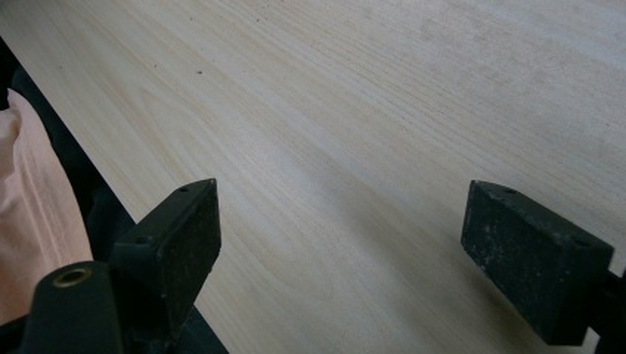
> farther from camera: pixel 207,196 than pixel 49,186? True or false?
false
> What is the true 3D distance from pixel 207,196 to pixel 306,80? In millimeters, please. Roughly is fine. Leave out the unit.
86
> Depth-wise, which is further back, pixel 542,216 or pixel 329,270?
pixel 329,270
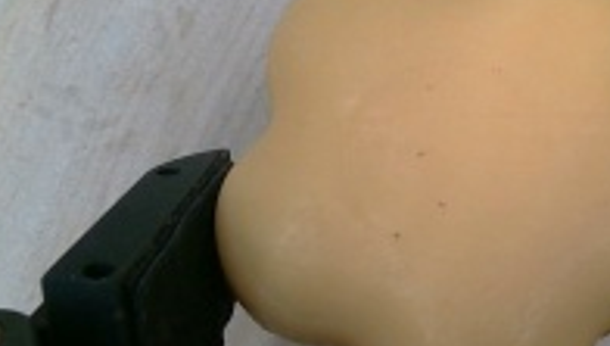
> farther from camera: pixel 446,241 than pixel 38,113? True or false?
false
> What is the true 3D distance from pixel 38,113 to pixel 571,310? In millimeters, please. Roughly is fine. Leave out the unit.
105
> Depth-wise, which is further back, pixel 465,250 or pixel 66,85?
pixel 66,85
